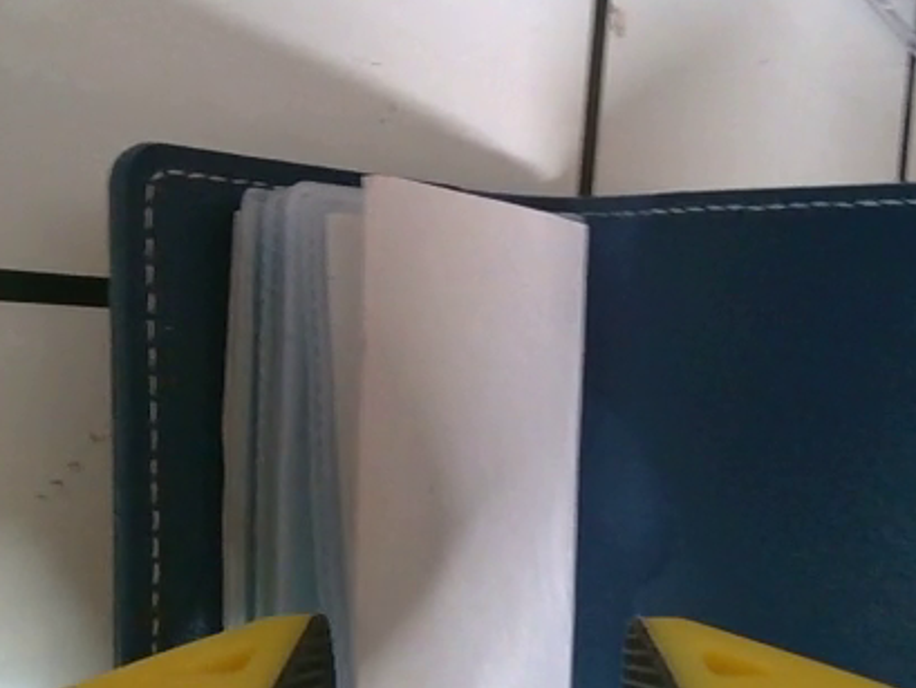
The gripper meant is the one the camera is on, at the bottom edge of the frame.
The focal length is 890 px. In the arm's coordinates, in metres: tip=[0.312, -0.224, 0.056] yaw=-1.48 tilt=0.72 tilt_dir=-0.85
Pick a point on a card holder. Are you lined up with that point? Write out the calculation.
Card holder: pixel (832, 451)
Going straight down, the gripper lands at: (417, 620)
Offset right in the image ≈ 0.059 m
Offset up in the image ≈ 0.016 m
Image right, in the arm's axes = (cos(yaw), sin(yaw)) = (cos(-1.48), sin(-1.48)) = (0.091, -0.996)
Image up, in the arm's axes = (-sin(yaw), cos(yaw)) = (0.996, 0.091)
Move = offset right × image right + offset up × image up = 0.059 × (0.091, -0.996) + 0.016 × (0.996, 0.091) = (0.021, -0.057) m
New position = tip + move = (0.312, -0.224) + (0.021, -0.057) = (0.333, -0.281) m
Length of the move = √(0.021² + (-0.057)²) = 0.061 m
Lined up (within 0.02 m)? 0.061 ≥ 0.02, so no
